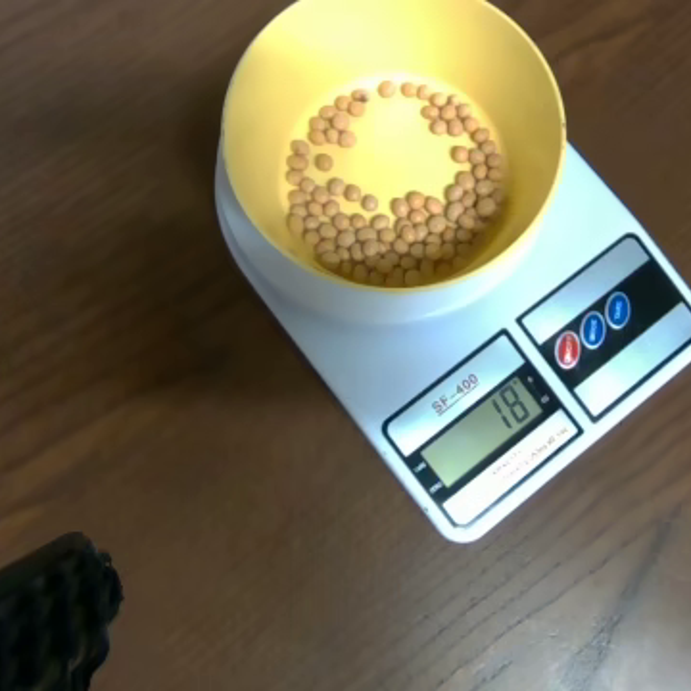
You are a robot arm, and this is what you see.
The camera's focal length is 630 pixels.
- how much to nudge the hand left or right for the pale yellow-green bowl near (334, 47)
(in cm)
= left by 2.9
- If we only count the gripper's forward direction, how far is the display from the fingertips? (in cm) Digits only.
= 15.2
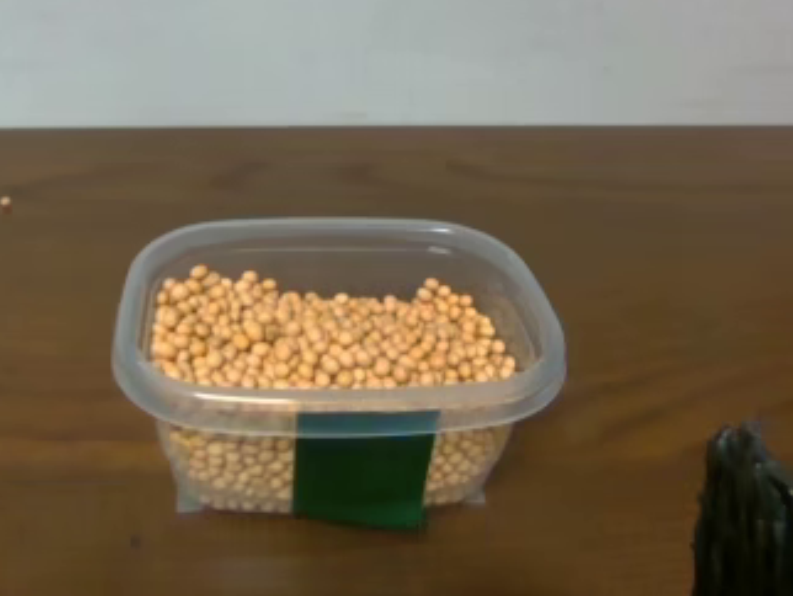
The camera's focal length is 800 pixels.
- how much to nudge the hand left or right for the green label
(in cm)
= right by 2.5
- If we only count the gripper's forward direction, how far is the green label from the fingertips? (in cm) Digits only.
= 14.8
